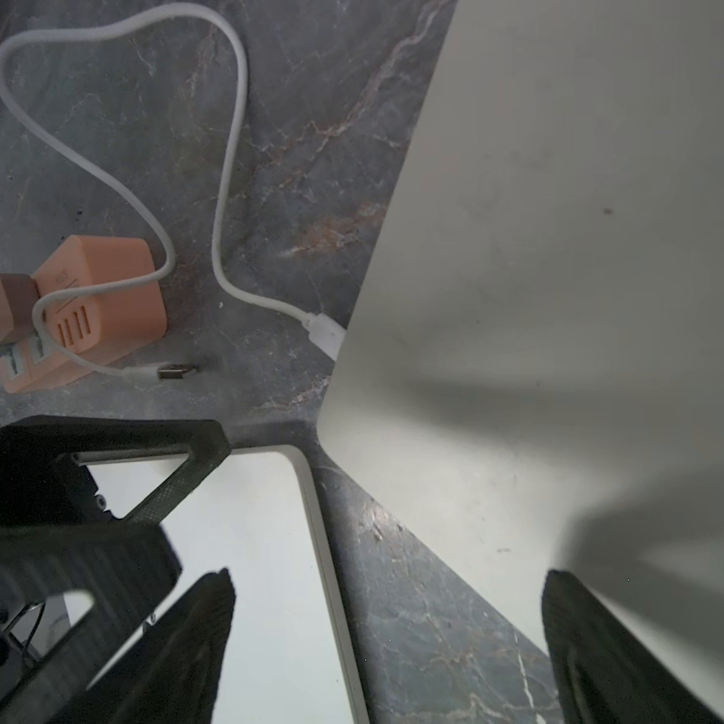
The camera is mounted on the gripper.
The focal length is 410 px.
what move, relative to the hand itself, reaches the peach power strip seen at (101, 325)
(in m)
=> left 0.134m, up 0.018m, forward 0.110m
